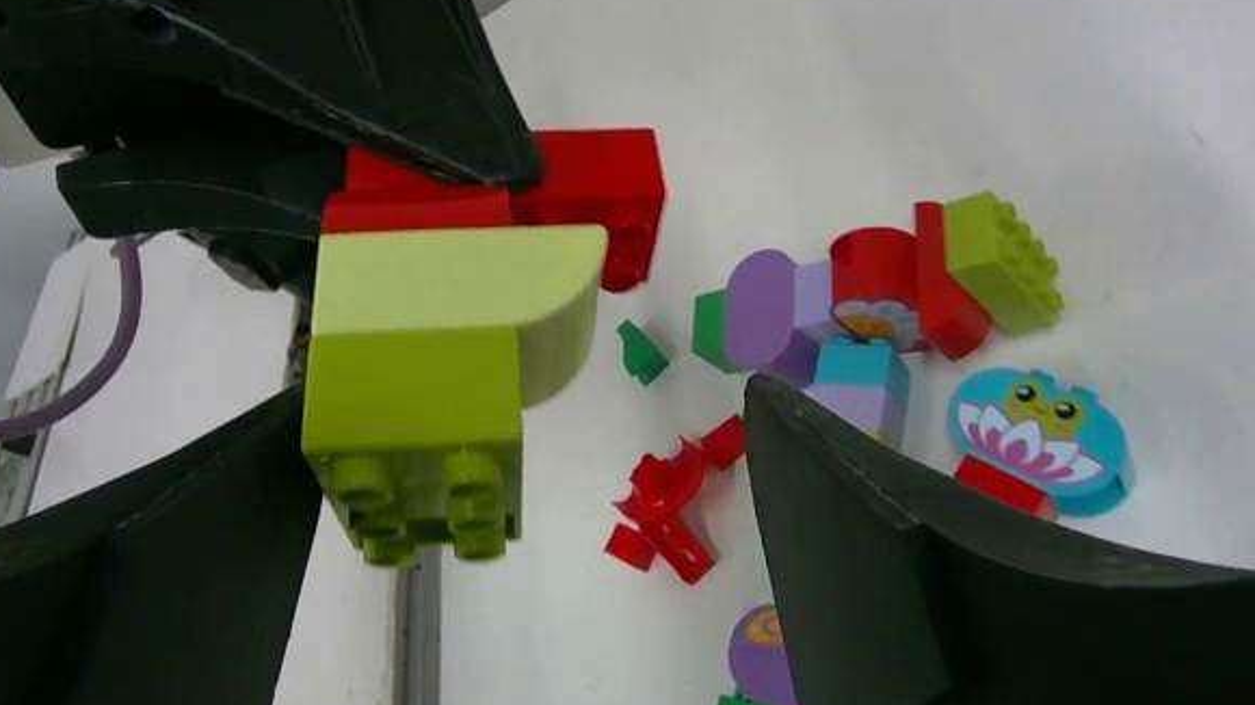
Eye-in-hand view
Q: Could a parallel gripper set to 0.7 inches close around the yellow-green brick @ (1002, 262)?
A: no
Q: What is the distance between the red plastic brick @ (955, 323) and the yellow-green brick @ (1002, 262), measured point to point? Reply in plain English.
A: The distance is about 1.3 inches.
